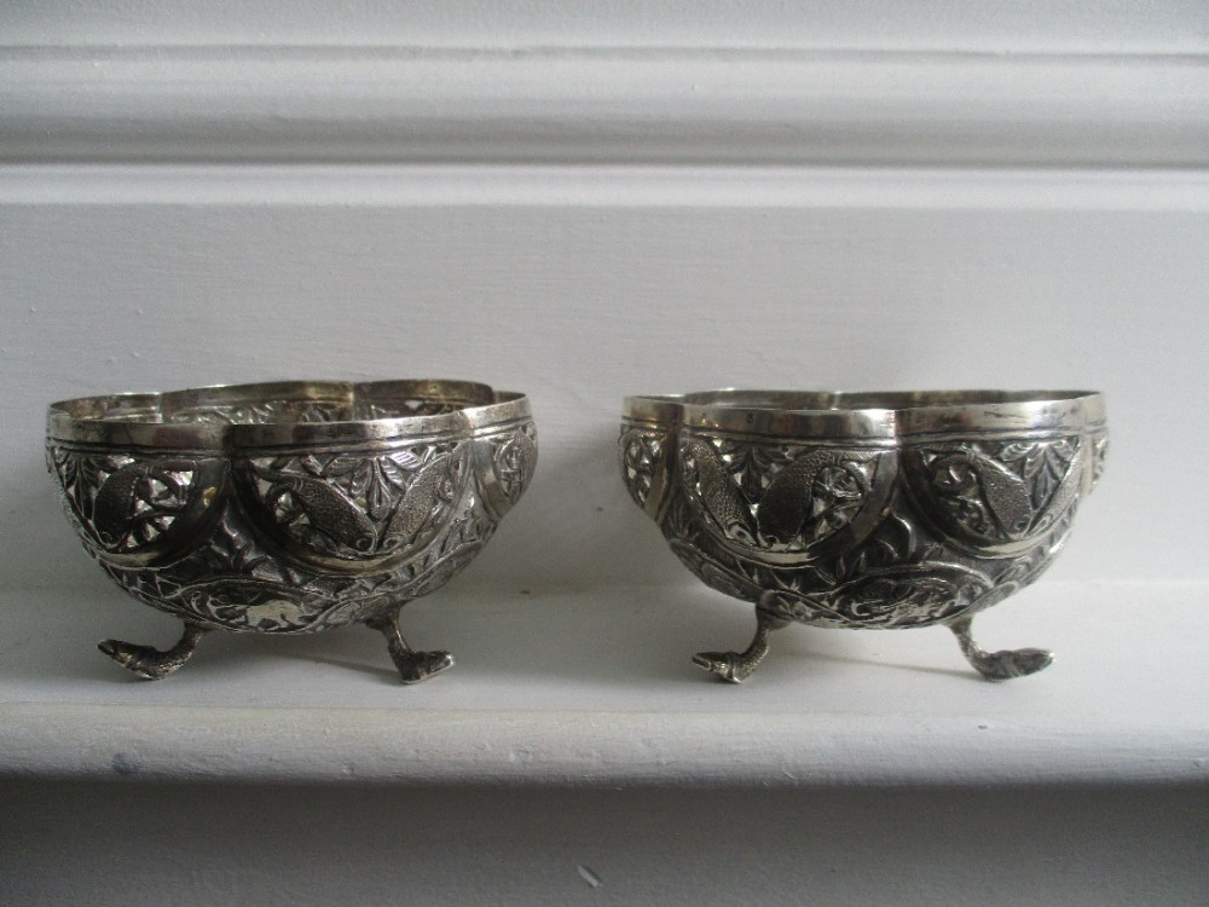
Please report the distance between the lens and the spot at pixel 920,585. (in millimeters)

193 millimeters

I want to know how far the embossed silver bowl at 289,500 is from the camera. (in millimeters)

186 millimeters

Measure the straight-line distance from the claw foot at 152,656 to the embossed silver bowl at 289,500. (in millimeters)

67 millimeters

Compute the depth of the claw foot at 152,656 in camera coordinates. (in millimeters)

218 millimeters

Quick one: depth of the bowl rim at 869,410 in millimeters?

185 millimeters

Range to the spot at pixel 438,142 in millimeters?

267 millimeters

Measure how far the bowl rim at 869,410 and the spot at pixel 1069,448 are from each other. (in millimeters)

46 millimeters

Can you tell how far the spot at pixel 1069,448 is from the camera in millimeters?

192 millimeters

